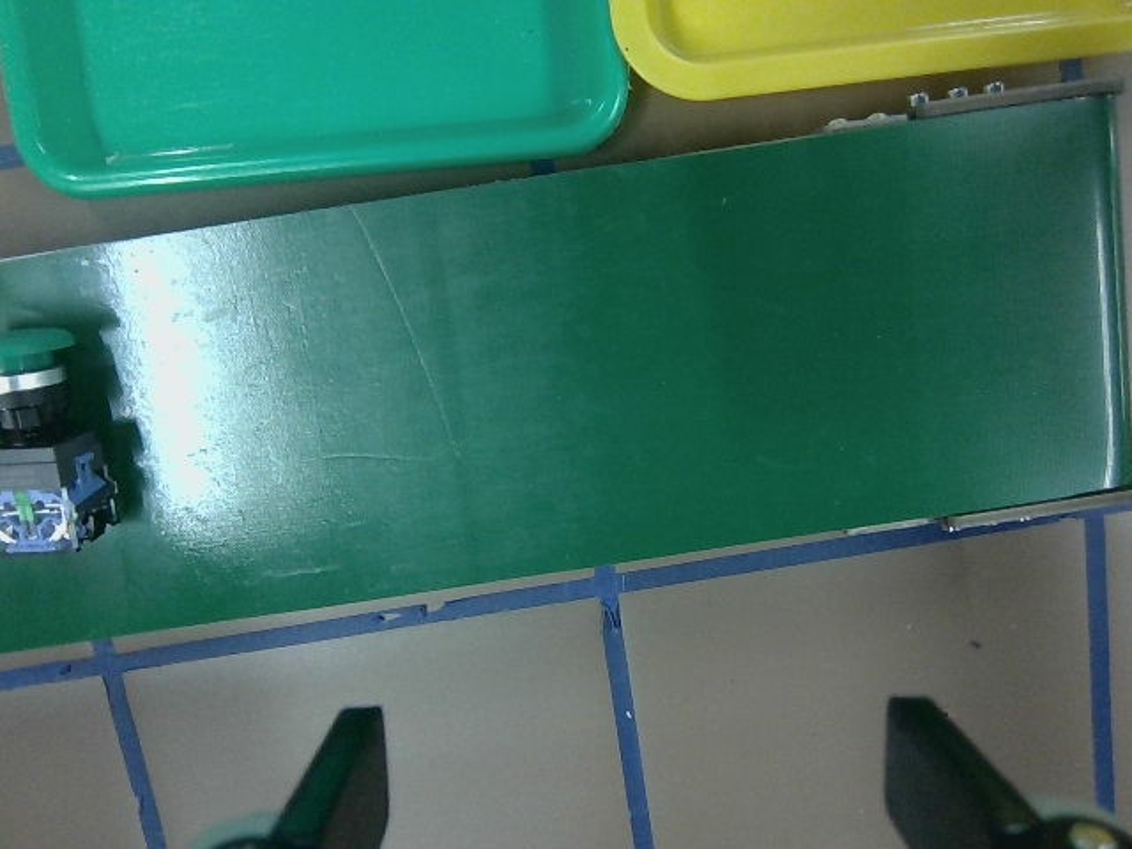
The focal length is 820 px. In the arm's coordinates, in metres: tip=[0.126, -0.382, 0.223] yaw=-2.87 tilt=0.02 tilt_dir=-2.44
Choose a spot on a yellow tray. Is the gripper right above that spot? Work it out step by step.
Yellow tray: at (697, 48)
Spot straight below the gripper: (595, 530)
Offset right in the image ≈ 0.051 m
Offset up in the image ≈ 0.198 m
Image right, in the arm's axes = (cos(yaw), sin(yaw)) = (cos(-2.87), sin(-2.87)) = (-0.963, -0.268)
Image up, in the arm's axes = (-sin(yaw), cos(yaw)) = (0.268, -0.963)
Move = offset right * image right + offset up * image up = 0.051 * (-0.963, -0.268) + 0.198 * (0.268, -0.963) = (0.004, -0.204) m
Goal = tip + move = (0.126, -0.382) + (0.004, -0.204) = (0.130, -0.586) m
Length of the move = sqrt(0.004^2 + (-0.204)^2) = 0.204 m
Lined up (within 0.02 m)? 0.204 >= 0.02, so no
